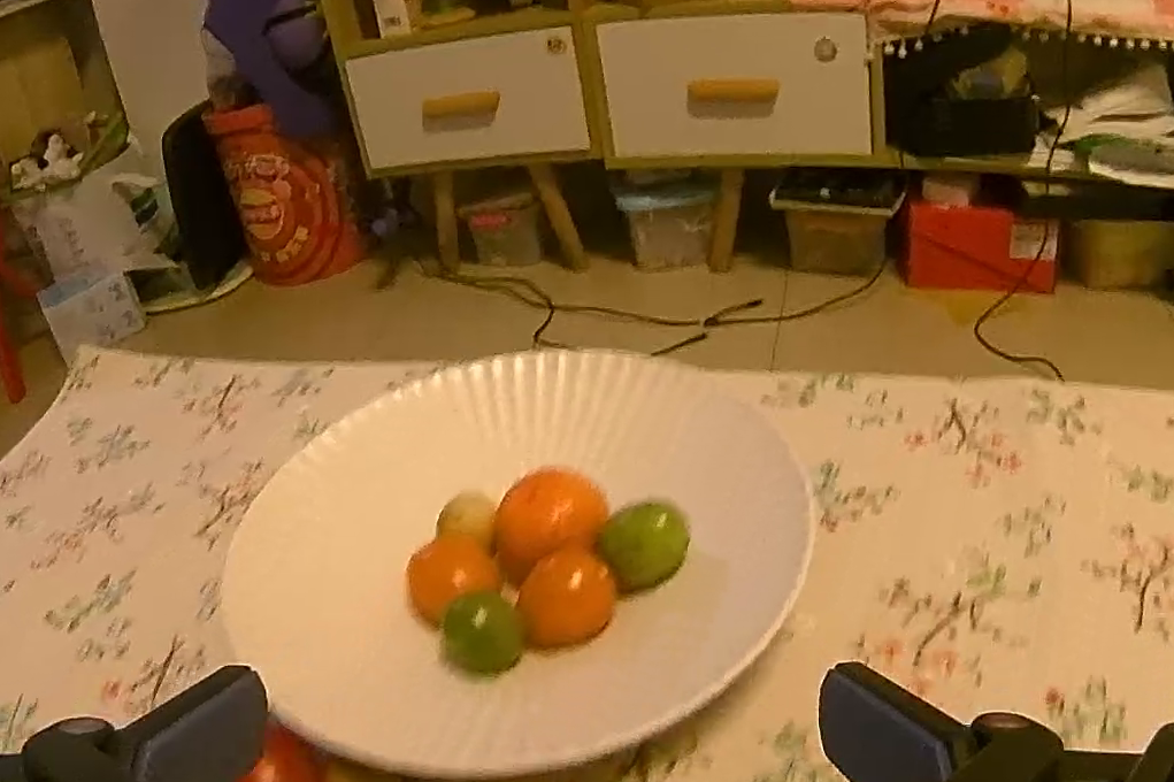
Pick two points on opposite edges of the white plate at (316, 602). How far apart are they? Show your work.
True size ~ 19.9 cm
Opposite edges: (229, 630), (811, 499)
Size in the image = sqrt((811 - 229)**2 + (630 - 499)**2) = 597 px
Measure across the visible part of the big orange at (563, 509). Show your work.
True size ~ 4.1 cm
Opposite edges: (496, 542), (600, 491)
Size in the image = sqrt((600 - 496)**2 + (542 - 491)**2) = 116 px
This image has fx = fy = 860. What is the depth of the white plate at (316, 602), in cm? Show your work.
Depth = focal length * true size / size in the image = 860 * 19.9 / 597 = 28.7 cm
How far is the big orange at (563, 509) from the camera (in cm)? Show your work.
Depth = focal length * true size / size in the image = 860 * 4.1 / 116 = 30.4 cm
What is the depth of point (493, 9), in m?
1.150
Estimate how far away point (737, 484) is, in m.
0.300
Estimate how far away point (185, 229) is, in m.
1.363
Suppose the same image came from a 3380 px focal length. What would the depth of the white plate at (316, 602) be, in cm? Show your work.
Depth = focal length * true size / size in the image = 3380 * 19.9 / 597 = 112.7 cm
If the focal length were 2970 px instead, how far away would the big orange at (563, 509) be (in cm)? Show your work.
Depth = focal length * true size / size in the image = 2970 * 4.1 / 116 = 105.0 cm
